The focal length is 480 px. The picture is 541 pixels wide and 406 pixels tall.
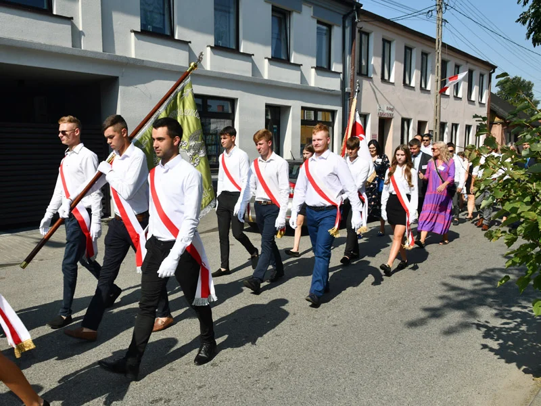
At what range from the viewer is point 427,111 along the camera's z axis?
25.2 meters

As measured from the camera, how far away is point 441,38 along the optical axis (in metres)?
20.5

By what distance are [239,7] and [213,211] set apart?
6.15m

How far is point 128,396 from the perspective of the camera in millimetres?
3316

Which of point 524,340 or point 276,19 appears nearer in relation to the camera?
point 524,340

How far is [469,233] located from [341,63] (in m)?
10.2

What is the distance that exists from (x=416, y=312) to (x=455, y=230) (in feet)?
19.7

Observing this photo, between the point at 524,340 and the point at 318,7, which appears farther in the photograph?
the point at 318,7

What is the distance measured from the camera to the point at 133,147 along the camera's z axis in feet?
14.0

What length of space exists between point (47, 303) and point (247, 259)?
10.0ft

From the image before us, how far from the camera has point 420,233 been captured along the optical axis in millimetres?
9281

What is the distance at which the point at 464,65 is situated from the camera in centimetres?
2905

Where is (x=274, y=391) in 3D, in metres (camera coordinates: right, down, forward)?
(0.03, 1.34, 3.40)

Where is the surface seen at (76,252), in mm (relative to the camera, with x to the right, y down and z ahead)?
(-1853, 467, 4570)

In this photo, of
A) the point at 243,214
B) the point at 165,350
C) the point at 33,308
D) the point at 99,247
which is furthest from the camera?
the point at 99,247

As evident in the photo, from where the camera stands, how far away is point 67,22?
10.1 meters

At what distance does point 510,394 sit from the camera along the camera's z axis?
3.40 m

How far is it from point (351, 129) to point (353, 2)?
35.0 ft

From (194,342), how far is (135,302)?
4.64 ft

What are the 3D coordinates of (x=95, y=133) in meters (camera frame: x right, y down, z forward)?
(-4.04, -1.60, 11.07)

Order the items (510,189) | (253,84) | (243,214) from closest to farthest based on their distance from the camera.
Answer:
(510,189)
(243,214)
(253,84)

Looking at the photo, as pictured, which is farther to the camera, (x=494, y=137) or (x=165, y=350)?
(x=165, y=350)

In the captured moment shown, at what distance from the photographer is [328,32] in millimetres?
18016
